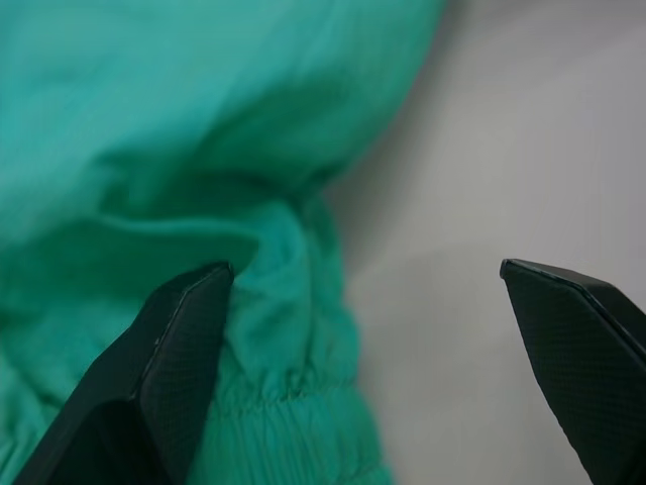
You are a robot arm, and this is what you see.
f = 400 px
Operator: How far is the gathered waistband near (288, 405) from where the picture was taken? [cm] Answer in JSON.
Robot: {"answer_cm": 8.7}
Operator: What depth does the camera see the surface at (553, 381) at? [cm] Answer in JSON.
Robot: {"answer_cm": 8.1}
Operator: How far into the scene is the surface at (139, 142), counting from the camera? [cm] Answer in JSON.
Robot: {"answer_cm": 7.9}
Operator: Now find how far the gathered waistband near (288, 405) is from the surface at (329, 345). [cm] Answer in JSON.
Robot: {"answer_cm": 1.8}
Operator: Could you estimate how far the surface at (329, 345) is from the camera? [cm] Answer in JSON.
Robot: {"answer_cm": 9.9}
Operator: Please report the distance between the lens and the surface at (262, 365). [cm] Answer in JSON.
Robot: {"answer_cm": 8.8}
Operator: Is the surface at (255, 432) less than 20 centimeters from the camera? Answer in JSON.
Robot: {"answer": true}
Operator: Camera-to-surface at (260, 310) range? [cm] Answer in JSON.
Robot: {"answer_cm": 9.1}
